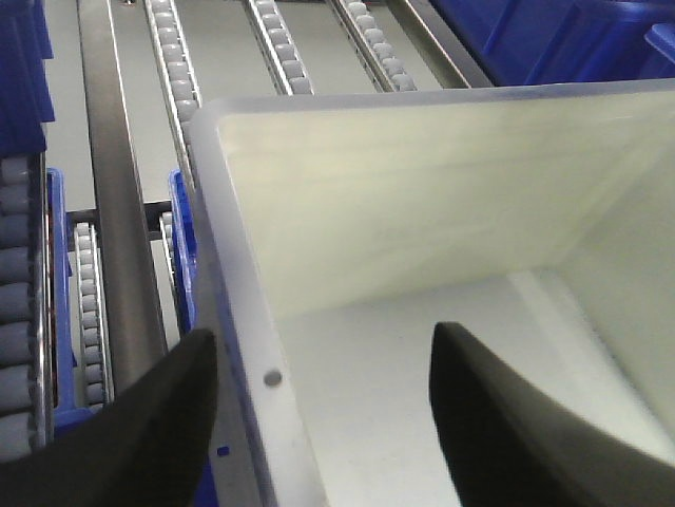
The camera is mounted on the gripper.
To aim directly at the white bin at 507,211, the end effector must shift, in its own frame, down.
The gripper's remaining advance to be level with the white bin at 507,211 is 29 cm.
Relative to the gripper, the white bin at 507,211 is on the right.
